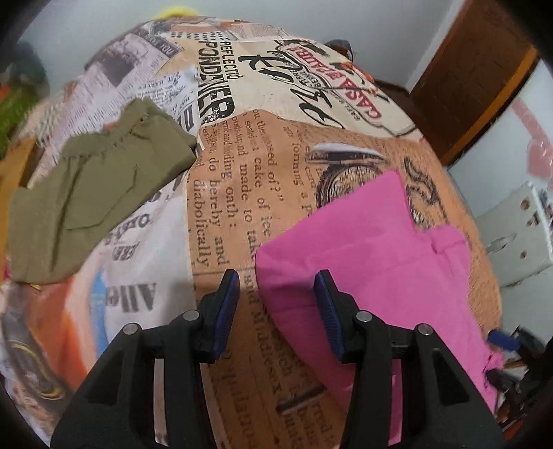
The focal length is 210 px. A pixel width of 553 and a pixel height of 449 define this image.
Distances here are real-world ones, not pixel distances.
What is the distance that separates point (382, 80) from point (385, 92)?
132 mm

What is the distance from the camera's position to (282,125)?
18.6 centimetres

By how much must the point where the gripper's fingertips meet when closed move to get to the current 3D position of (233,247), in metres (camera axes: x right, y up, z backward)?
(-0.027, 0.019, -0.001)

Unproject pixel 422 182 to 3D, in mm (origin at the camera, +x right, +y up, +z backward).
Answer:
(201, 55, -241)

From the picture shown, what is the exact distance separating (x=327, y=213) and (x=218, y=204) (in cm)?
7.5

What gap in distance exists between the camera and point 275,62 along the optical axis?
32.3cm

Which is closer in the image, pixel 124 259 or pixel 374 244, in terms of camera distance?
pixel 124 259

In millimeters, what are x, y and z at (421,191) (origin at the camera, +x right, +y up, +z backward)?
(193, 42, -236)

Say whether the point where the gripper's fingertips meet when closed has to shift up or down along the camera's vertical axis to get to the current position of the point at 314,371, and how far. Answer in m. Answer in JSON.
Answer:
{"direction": "down", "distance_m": 0.054}

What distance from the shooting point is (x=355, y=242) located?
0.455 ft

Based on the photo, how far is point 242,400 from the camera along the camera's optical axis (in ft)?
0.284

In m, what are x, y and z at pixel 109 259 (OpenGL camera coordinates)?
(-0.128, -0.028, -0.123)

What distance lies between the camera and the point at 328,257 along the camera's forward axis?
0.430ft

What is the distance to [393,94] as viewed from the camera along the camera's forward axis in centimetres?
158.4

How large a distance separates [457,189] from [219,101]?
146.2cm

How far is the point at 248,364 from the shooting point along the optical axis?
0.099 m

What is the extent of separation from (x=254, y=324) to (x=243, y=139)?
0.465 feet

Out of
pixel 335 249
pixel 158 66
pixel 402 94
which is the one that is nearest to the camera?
pixel 335 249

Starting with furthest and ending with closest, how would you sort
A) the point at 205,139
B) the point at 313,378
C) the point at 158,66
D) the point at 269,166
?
the point at 158,66
the point at 205,139
the point at 269,166
the point at 313,378

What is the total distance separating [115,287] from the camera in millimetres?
97

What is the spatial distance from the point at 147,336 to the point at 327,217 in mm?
130

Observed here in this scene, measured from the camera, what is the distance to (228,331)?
0.085 meters

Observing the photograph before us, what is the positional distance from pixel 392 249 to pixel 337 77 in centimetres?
33.5

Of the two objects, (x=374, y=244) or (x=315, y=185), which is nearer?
(x=374, y=244)

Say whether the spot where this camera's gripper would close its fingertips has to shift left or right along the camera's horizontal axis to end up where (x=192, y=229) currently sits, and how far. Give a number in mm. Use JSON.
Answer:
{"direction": "left", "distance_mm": 53}

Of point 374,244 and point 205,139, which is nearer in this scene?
point 374,244

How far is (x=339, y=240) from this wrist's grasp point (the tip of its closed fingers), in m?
0.048
